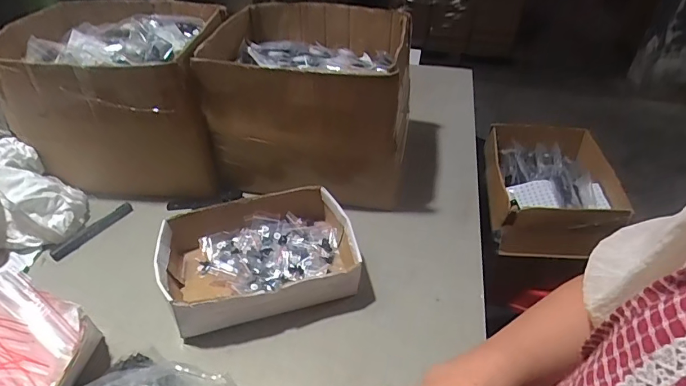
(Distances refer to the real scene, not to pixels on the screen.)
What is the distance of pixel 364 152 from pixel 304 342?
293 millimetres

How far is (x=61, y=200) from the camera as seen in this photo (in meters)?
0.669

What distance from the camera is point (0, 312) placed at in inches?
18.38

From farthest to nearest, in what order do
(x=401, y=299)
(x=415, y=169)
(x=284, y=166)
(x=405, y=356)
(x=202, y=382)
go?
(x=415, y=169) > (x=284, y=166) > (x=401, y=299) > (x=405, y=356) > (x=202, y=382)

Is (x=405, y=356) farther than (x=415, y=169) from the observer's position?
No

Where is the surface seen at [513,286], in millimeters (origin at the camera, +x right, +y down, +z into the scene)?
(391, 214, 989)

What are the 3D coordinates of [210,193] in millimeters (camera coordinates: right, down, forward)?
(-228, 1, 741)

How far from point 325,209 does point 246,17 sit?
17.36 inches

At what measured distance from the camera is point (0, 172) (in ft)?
2.124

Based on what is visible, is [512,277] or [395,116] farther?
[512,277]

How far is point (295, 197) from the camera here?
0.653m

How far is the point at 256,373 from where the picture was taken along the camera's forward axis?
1.654 ft

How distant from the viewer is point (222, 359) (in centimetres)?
51.5

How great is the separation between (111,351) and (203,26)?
57.6 cm

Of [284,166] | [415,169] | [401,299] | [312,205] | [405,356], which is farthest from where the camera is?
[415,169]

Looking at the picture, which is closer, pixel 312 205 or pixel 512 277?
pixel 312 205

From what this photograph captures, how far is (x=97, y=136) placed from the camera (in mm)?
682

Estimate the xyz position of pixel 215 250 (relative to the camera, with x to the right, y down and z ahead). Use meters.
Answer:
(-0.188, 0.085, 0.637)

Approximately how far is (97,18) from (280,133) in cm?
49.1

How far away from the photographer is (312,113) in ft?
2.058

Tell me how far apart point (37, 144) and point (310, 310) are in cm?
52.7

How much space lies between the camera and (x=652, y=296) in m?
0.236

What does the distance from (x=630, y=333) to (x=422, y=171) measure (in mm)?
729
